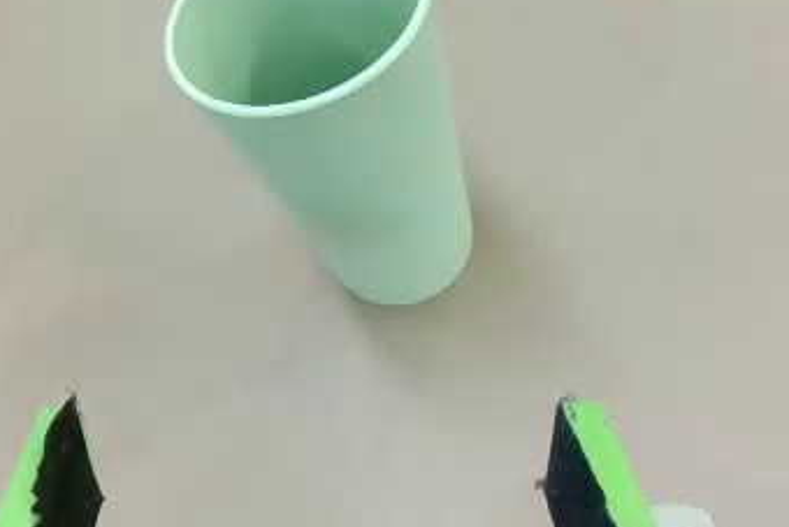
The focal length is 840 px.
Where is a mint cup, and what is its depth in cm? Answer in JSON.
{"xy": [302, 33], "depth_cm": 31.0}
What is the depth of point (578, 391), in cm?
31.7
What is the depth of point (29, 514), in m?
0.105
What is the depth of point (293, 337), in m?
0.370
